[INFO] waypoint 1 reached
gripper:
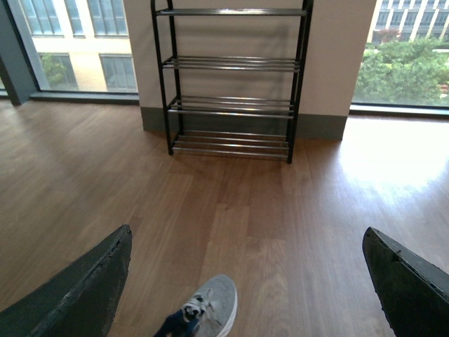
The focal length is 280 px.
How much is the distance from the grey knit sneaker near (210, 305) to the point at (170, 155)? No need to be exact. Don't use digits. Seven hundred twenty-seven millimetres.
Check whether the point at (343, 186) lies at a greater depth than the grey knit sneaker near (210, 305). Yes.
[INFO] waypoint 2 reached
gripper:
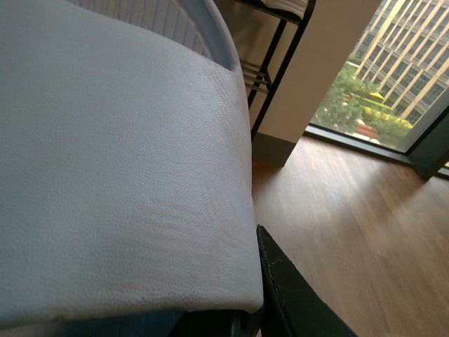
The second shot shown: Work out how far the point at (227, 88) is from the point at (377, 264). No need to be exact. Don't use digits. Nine hundred forty-one millimetres.
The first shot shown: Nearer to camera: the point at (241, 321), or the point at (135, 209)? The point at (241, 321).
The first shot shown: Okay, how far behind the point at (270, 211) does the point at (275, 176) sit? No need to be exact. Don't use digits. One hundred seventy-four millimetres.
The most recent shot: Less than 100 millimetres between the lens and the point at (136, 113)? Yes.
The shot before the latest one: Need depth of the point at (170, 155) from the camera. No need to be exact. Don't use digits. One thousand one hundred seventy-one millimetres.
